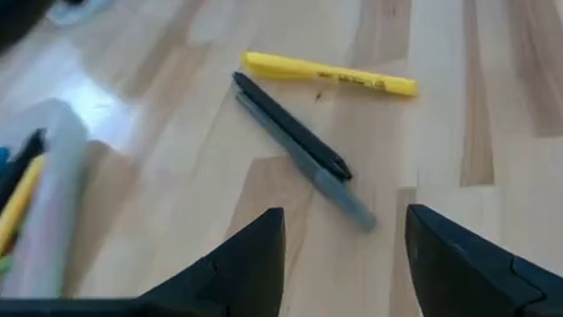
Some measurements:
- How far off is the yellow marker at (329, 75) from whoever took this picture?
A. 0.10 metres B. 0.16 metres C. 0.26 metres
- C
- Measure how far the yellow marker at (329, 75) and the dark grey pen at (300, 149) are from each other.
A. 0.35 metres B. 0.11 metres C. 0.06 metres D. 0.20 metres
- C
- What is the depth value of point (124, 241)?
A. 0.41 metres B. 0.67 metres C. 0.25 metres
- C
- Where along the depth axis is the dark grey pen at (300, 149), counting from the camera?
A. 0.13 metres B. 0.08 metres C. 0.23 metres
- C
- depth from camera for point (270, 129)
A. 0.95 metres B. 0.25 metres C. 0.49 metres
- B
